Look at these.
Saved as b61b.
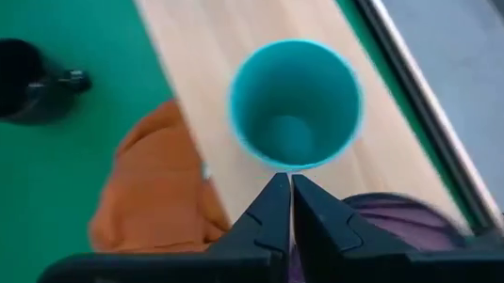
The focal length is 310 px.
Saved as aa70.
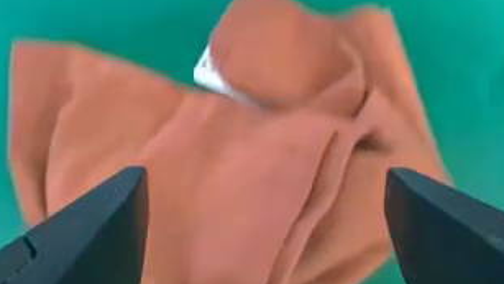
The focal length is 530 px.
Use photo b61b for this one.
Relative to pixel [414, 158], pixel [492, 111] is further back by 92.8 centimeters.
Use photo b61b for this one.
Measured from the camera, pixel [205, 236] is 38.9 centimeters away.
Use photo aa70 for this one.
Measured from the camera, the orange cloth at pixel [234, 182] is 26.7 centimeters away.
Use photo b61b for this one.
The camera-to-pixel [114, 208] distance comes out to 38.4 centimeters.
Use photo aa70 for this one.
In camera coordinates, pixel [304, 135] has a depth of 25.3 centimeters.
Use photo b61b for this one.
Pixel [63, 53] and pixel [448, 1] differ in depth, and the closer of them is pixel [63, 53].
